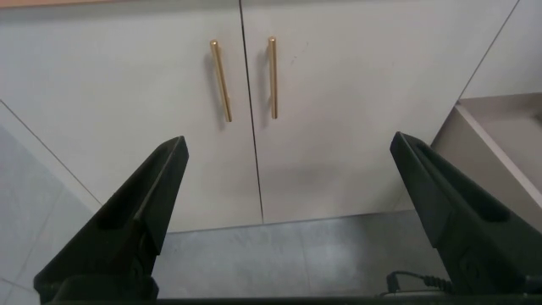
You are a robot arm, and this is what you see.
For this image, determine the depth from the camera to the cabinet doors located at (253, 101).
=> 44.7 cm
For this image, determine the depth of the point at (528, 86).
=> 50.2 cm
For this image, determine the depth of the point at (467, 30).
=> 39.7 cm
